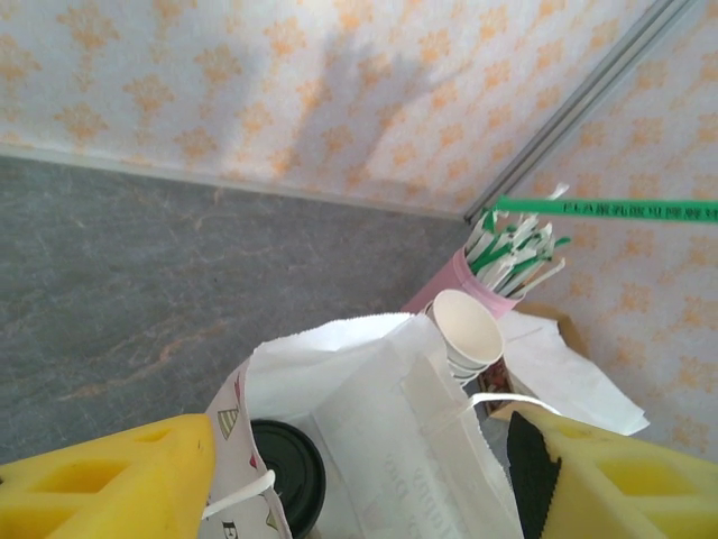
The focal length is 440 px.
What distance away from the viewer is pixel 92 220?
520 millimetres

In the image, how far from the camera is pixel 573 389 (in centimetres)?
68.5

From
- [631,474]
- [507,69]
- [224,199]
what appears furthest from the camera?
[507,69]

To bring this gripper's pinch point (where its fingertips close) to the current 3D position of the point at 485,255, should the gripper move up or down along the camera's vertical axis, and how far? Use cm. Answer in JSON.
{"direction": "up", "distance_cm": 5.3}

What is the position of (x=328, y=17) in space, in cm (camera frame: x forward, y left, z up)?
(56.1, 3.2, 32.4)

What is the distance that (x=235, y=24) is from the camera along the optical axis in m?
0.531

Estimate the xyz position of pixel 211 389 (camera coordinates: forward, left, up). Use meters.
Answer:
(0.462, 0.149, -0.124)

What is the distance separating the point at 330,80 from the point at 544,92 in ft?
1.357

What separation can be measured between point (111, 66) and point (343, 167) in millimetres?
379

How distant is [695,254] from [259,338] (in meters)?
0.669

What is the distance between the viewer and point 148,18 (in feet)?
1.626

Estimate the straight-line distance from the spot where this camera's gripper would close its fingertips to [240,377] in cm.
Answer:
12.4

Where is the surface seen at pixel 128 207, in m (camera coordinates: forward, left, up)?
(0.558, 0.286, 0.081)

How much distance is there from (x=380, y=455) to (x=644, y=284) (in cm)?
63.5

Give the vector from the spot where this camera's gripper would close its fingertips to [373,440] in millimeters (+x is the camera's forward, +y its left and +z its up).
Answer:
(237, -13, -93)

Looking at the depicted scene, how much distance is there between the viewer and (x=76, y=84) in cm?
52.5

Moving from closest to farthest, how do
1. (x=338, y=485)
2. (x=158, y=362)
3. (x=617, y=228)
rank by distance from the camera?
1. (x=338, y=485)
2. (x=158, y=362)
3. (x=617, y=228)

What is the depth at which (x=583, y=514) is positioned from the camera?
63mm

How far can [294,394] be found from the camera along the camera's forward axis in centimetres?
32.2

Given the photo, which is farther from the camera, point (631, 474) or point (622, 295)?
point (622, 295)

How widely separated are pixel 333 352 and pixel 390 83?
54.2 centimetres

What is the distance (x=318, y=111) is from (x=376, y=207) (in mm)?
239

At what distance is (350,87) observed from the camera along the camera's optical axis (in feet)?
2.147

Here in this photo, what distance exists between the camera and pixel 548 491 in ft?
0.244

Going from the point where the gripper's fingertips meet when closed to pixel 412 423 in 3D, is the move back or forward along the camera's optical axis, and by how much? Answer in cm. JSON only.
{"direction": "forward", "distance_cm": 20.5}

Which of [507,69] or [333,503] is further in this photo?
[507,69]

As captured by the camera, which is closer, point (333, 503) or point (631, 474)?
point (631, 474)
